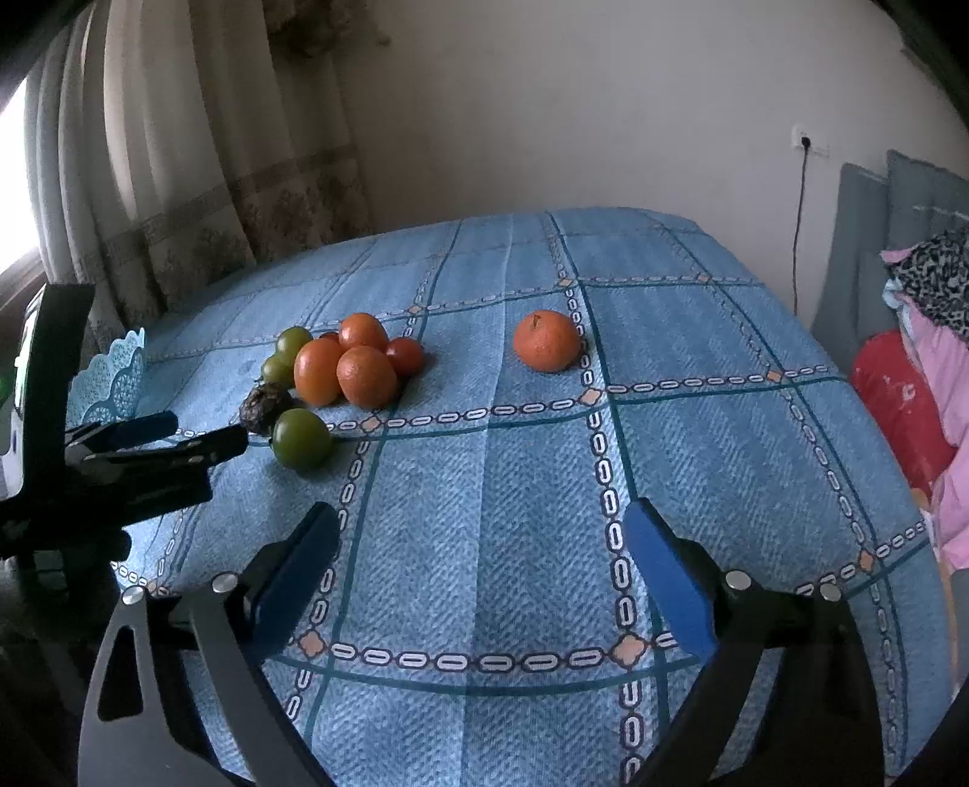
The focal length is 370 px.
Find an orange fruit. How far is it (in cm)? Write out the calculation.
Location: (546, 342)
Opposite edges: (527, 315), (565, 366)
Span in the image = sqrt((565 - 527)^2 + (366 - 315)^2) = 64 px
True span ≈ 3.8 cm
Distance from the camera = focal length * true span / span in the image = 370 * 3.8 / 64 = 22.0 cm
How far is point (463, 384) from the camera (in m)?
0.229
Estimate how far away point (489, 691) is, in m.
0.102
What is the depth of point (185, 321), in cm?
41.3
